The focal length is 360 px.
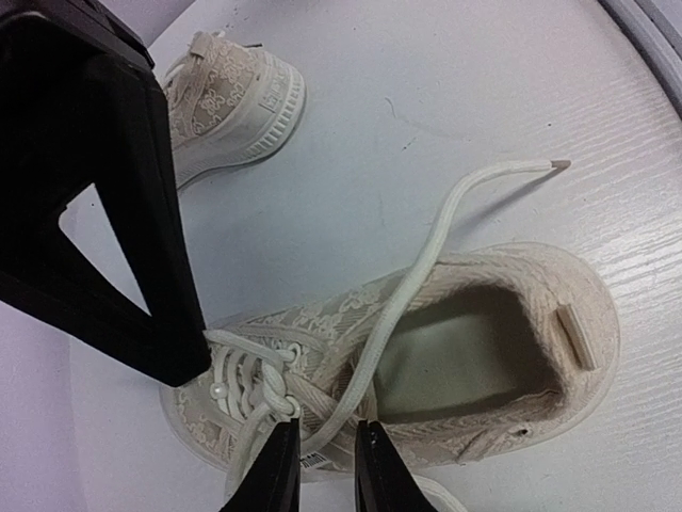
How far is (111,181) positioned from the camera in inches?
2.28

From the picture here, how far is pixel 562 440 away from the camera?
12.1 centimetres

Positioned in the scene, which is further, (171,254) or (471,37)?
(471,37)

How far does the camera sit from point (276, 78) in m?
0.22

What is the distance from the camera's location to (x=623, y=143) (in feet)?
0.42

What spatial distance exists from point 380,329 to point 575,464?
118mm

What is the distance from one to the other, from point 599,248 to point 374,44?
190mm

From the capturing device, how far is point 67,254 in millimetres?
84

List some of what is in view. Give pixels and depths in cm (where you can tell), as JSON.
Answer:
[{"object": "free lace strand", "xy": [426, 256]}, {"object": "crossed knot", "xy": [279, 389], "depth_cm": 11.4}]

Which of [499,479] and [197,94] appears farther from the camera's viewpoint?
[197,94]

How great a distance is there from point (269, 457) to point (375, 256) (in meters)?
0.13

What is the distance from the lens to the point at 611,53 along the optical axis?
0.436ft

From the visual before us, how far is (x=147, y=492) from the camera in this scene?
0.28 metres

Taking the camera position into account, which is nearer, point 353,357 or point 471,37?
point 353,357

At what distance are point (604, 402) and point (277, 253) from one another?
20.1 cm

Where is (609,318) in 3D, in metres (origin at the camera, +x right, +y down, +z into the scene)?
(0.117, 0.029, 0.121)

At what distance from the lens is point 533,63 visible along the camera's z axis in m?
0.16

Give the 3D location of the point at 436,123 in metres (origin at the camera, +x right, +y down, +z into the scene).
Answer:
(0.058, -0.069, 0.186)
